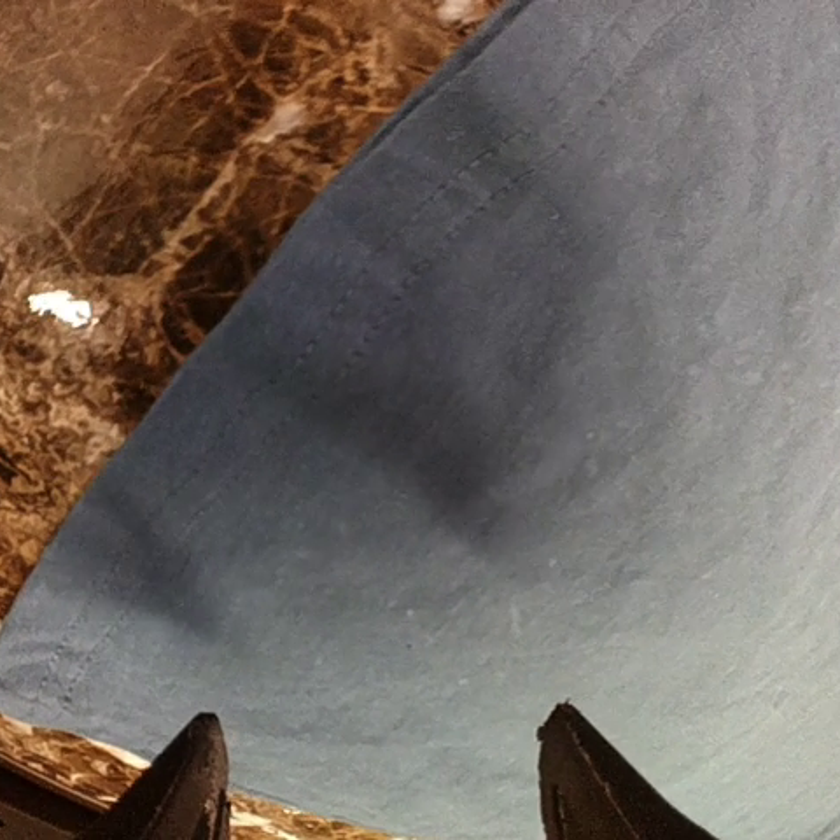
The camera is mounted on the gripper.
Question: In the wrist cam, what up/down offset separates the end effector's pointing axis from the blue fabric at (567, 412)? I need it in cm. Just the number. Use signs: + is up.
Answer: 4.7

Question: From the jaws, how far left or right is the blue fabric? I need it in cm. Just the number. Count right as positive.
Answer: 3.2

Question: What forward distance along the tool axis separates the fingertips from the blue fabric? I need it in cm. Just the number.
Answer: 3.3

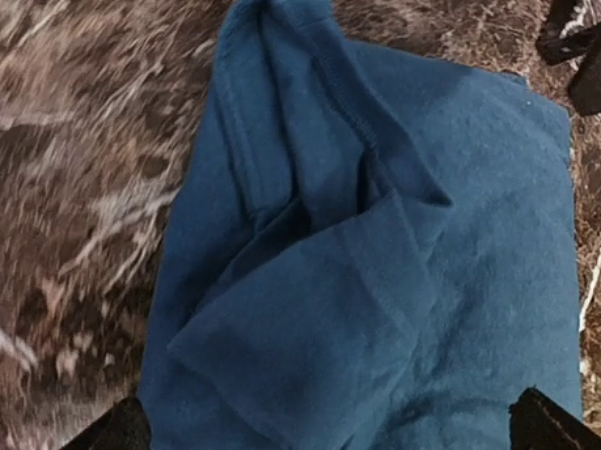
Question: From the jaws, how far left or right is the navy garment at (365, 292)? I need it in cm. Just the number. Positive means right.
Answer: 1.4

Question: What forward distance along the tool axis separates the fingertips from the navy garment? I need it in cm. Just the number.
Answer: 7.3

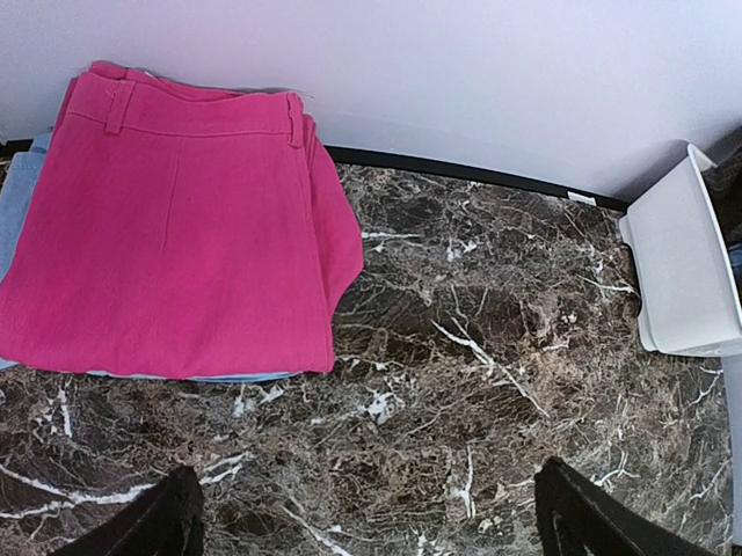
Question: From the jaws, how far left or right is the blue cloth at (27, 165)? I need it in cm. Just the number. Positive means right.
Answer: -29.7

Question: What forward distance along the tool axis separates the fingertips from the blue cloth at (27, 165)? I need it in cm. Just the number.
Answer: 20.8

